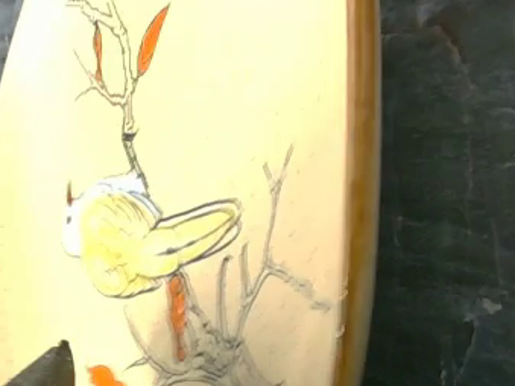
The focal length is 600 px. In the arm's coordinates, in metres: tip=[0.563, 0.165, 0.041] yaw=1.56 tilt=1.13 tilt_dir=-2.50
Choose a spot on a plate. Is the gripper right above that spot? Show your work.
Plate: pixel (181, 192)
Spot straight below the gripper: (173, 360)
Gap right in the image ≈ 0.002 m
Gap up in the image ≈ 0.041 m
Image right, in the arm's axes = (cos(yaw), sin(yaw)) = (cos(1.56), sin(1.56)) = (0.011, 1.000)
Image up, in the arm's axes = (-sin(yaw), cos(yaw)) = (-1.000, 0.011)
Move = gap right * image right + gap up * image up = 0.002 * (0.011, 1.000) + 0.041 * (-1.000, 0.011) = (-0.041, 0.002) m
Target = tip + move = (0.563, 0.165) + (-0.041, 0.002) = (0.522, 0.167) m
Length of the move = sqrt((-0.041)^2 + 0.002^2) = 0.041 m
Lined up (within 0.02 m)? 0.041 >= 0.02, so no
